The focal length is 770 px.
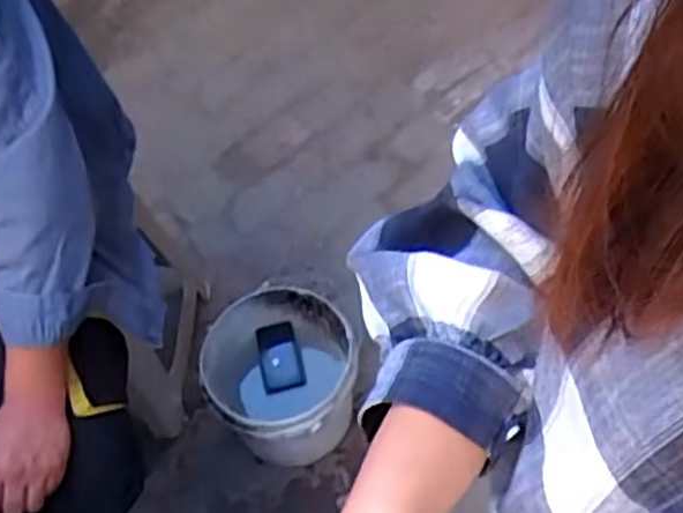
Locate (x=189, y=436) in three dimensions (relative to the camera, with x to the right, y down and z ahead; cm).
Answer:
(-28.4, 33.6, 146.0)

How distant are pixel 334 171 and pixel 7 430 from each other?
1.009 m

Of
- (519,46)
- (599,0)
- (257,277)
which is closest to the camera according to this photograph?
(599,0)

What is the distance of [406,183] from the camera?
1.774 meters

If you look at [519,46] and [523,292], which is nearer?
[523,292]

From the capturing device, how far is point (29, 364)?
2.997 ft

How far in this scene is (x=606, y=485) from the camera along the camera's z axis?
10.68 inches

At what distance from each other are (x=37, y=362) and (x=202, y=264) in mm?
748

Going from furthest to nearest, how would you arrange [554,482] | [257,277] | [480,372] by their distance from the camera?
[257,277], [480,372], [554,482]

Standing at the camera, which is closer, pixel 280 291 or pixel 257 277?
pixel 280 291

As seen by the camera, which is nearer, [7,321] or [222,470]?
[7,321]

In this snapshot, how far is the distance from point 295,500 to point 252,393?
0.214 m

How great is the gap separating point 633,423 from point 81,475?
33.96 inches

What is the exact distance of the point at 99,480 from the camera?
99.2 cm

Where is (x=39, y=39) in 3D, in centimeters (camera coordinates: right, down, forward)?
(-34.5, -24.8, 89.7)

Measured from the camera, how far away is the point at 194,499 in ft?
4.658

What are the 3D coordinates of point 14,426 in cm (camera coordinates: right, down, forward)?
(-37.5, 19.5, 90.1)

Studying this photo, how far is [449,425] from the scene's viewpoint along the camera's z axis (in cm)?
36.5

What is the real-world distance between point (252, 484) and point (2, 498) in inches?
23.95

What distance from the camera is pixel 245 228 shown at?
5.590 ft

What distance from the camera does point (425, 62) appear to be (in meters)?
1.974

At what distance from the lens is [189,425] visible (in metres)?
1.468

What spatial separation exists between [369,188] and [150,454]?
736 millimetres
